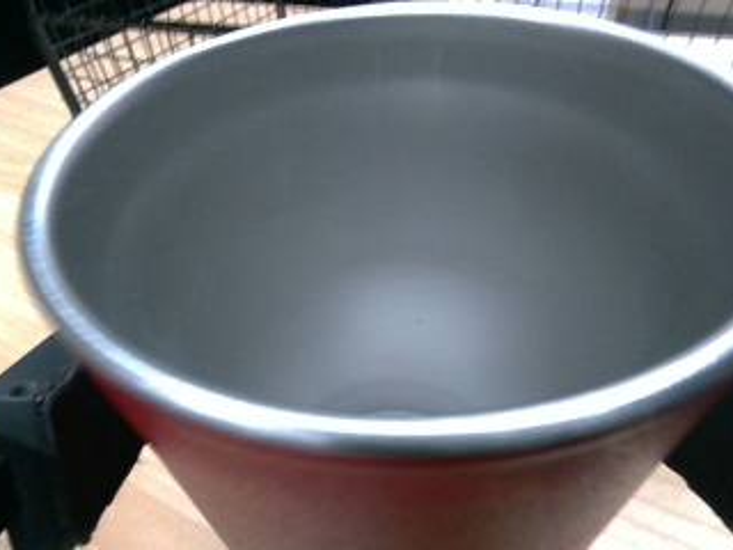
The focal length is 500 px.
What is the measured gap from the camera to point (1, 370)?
0.678 ft

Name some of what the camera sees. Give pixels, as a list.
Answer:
- cup (422, 264)

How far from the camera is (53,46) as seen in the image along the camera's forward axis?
24.9 cm

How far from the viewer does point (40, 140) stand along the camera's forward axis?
1.177ft

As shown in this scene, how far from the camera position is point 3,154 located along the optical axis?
347 millimetres

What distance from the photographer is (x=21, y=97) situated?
1.380 feet

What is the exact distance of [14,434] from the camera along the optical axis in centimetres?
6.1

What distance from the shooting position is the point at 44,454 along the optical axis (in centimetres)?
6.2

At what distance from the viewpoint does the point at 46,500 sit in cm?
6.4
